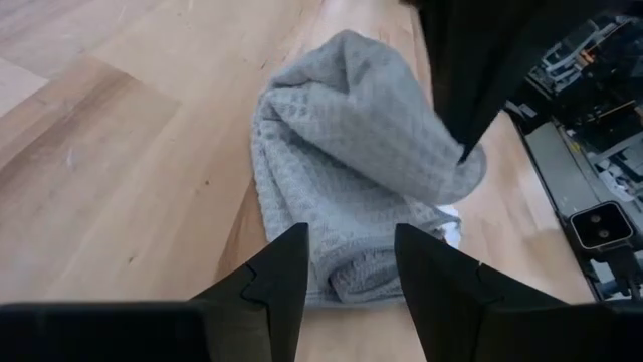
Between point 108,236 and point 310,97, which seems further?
point 310,97

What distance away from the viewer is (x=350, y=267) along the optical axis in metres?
0.133

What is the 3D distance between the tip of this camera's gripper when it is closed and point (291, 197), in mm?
42

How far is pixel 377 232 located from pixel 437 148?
1.74 inches

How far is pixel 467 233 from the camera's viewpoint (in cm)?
24.3

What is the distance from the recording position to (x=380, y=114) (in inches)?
4.89

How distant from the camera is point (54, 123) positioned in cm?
12.6

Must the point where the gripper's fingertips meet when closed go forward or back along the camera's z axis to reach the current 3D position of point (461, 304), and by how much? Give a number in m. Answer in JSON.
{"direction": "back", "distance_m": 0.045}

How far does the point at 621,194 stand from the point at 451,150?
5354 mm

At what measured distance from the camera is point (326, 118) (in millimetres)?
135

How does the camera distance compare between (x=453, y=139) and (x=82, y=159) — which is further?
(x=453, y=139)

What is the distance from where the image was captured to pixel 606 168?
13.691 ft

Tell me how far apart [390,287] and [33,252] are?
0.428 feet

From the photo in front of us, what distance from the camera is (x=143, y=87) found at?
0.517ft

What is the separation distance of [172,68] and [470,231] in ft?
0.754

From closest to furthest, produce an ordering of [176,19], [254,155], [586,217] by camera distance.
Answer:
1. [254,155]
2. [176,19]
3. [586,217]

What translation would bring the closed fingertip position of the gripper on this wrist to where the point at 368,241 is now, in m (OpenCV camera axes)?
(0.008, 0.005, 0.023)

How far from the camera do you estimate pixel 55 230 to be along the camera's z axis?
107 millimetres

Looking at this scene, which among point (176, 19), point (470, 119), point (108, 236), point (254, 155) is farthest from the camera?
point (176, 19)

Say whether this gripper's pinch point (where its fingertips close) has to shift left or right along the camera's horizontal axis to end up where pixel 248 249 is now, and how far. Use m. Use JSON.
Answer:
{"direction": "left", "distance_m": 0.043}

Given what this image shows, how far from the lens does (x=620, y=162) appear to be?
4.163 m

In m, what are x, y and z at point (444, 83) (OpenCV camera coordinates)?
(0.053, -0.044, 0.142)

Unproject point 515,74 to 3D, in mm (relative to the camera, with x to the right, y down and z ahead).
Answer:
(79, -45, 133)

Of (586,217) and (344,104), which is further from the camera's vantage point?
(586,217)

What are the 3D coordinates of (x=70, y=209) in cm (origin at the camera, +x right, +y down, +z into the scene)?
(-8.9, 0.9, 11.3)

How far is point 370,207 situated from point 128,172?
10.4 centimetres

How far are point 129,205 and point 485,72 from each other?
0.152 meters
